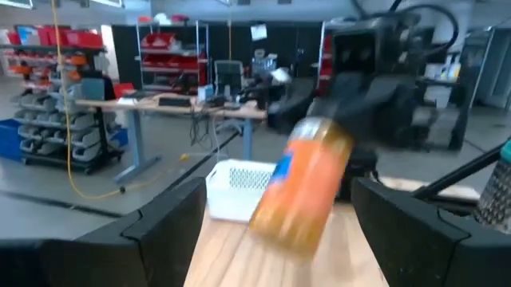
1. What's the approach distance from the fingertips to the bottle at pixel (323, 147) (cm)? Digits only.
5.5
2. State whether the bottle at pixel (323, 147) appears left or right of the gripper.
right
